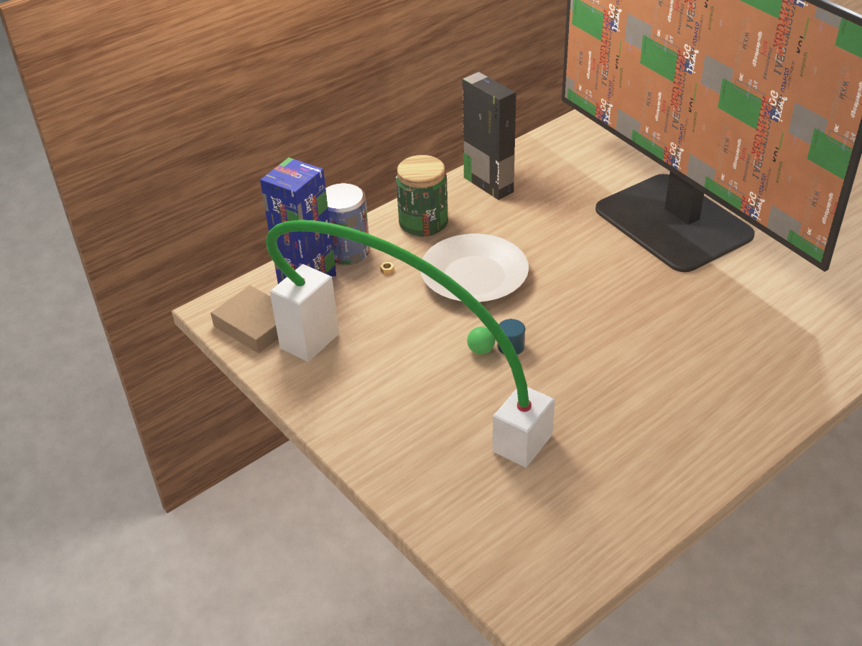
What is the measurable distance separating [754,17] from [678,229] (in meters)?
0.388

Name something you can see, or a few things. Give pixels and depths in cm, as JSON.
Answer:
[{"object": "box", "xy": [248, 319], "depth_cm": 151.3}, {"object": "jar", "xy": [422, 195], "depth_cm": 163.0}]

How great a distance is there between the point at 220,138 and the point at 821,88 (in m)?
1.043

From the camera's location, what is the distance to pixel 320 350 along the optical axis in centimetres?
149.6

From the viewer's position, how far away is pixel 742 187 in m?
1.521

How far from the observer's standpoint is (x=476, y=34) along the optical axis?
7.143 feet

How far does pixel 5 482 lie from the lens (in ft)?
7.853

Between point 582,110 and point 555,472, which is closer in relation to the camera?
point 555,472

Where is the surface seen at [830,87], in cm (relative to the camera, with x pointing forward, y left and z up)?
(131.5, -50.4, 29.8)

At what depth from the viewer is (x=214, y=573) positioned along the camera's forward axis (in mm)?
2191

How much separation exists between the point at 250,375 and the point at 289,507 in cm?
91.3

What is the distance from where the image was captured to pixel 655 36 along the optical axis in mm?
1550

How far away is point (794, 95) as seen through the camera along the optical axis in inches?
53.92

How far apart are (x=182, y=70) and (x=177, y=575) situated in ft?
3.462

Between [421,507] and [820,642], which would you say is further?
[820,642]

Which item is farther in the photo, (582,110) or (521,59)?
(521,59)

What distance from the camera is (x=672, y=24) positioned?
1.509 meters

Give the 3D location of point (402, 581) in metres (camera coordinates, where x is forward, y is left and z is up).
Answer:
(2.160, 0.059, -0.537)
